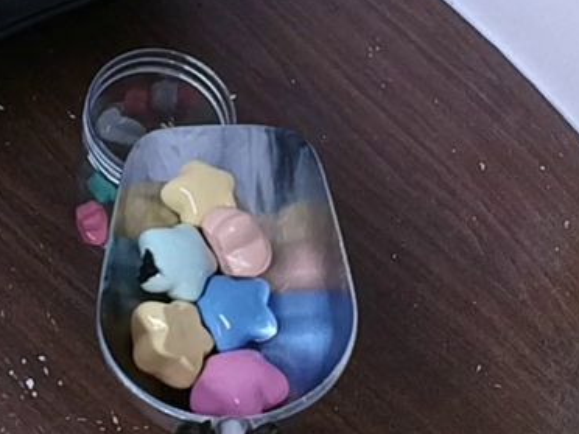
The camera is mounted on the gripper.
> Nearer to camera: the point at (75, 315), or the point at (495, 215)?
The point at (75, 315).
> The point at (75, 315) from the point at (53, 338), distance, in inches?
About 0.7 inches.
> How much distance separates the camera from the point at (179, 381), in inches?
About 4.2 inches.
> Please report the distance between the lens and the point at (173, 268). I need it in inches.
About 4.9 inches.
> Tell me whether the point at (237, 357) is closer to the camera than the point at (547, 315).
Yes.
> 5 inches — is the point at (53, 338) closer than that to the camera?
No.
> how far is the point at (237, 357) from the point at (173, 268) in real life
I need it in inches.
About 1.1 inches.
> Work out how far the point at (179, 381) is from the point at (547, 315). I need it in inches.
About 15.3 inches.
